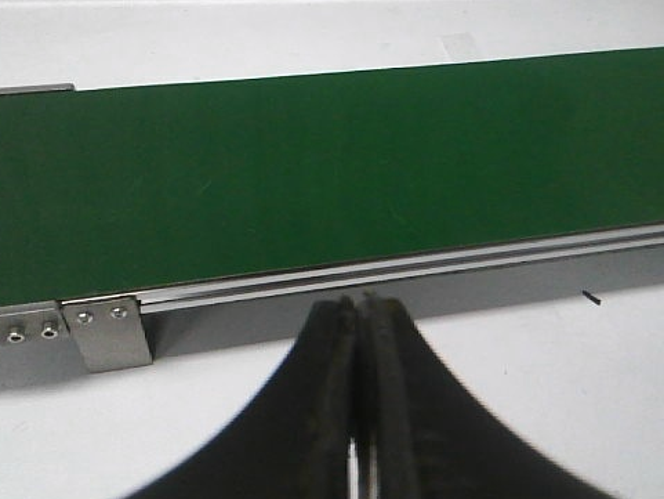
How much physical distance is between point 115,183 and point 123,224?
3.0 centimetres

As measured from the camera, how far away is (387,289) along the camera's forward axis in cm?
42.5

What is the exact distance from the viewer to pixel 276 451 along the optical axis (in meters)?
0.07

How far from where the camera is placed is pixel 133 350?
0.37m

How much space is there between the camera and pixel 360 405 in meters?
0.11

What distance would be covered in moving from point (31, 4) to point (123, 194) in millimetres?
299

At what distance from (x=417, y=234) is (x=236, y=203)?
0.10m

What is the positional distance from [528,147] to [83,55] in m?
0.35

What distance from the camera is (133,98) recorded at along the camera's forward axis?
412 mm

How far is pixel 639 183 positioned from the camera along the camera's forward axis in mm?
397

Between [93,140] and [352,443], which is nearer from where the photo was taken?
[352,443]

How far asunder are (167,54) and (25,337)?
287mm

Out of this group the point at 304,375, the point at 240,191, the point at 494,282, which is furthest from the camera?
the point at 494,282

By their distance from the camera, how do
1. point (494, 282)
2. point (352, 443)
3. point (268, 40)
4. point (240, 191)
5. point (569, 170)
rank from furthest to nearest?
point (268, 40) > point (494, 282) > point (569, 170) > point (240, 191) > point (352, 443)

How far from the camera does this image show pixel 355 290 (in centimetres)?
41.8

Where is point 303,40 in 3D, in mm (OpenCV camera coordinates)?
(-25, -177, 564)

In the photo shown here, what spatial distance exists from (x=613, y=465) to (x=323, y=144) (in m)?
0.24

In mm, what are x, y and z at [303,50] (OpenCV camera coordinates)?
(-24, -166, 557)

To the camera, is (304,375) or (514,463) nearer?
(514,463)

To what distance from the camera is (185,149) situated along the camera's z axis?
0.39 m

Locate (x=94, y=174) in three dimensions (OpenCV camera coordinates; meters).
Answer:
(-0.130, -0.041, 0.376)

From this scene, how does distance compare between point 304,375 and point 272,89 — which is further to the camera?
point 272,89

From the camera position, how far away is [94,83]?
0.52 meters
